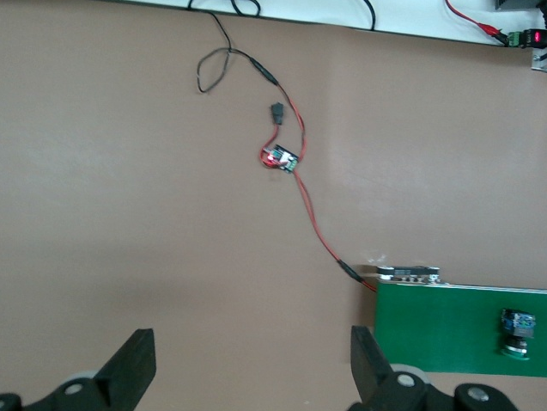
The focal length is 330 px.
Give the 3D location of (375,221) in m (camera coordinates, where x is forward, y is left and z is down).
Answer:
(0.628, -0.194, 0.030)

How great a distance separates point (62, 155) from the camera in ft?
1.96

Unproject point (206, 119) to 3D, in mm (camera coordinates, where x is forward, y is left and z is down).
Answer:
(611, 122, -158)

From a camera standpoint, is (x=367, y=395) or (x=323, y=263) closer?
(x=367, y=395)

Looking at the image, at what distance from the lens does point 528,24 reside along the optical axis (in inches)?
25.09

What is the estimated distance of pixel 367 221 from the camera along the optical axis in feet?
2.06

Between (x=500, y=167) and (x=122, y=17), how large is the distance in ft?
2.50

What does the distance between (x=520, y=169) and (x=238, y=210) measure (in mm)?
554

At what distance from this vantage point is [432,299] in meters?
0.56

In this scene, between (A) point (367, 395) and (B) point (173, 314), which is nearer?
(A) point (367, 395)

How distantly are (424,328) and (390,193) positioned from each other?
0.25m

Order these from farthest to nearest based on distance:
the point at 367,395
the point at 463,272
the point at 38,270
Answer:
1. the point at 463,272
2. the point at 38,270
3. the point at 367,395

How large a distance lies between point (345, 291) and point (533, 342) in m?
0.33

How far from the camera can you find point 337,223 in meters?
0.62

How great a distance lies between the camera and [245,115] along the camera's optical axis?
61.5 centimetres

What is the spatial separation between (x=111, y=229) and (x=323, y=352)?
1.492 ft

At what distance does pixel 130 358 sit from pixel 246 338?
0.53 metres

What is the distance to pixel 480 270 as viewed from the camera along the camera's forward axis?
638 mm

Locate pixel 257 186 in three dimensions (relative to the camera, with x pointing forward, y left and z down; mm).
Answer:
(617, 30, -36)

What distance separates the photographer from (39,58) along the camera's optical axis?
59.3 centimetres

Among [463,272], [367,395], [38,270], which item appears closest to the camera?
[367,395]

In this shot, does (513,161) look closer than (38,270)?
No

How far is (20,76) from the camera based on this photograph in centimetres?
59.2
